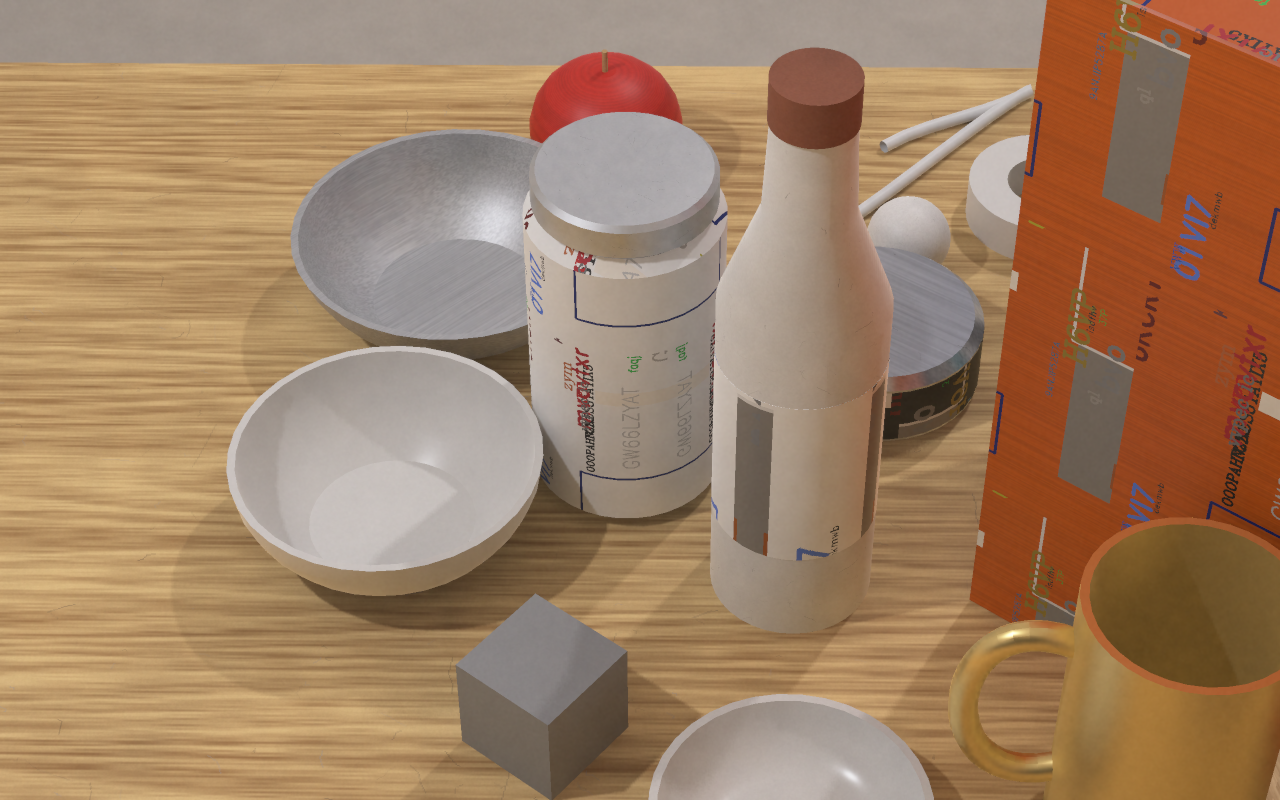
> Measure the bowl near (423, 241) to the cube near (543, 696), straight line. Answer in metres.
0.287 meters
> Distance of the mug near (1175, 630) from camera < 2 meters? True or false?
true
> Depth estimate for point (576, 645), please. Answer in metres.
0.870 meters
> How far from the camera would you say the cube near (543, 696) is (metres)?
0.854 meters
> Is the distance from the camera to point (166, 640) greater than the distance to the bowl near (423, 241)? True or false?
false
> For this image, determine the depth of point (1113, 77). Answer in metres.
0.751 meters
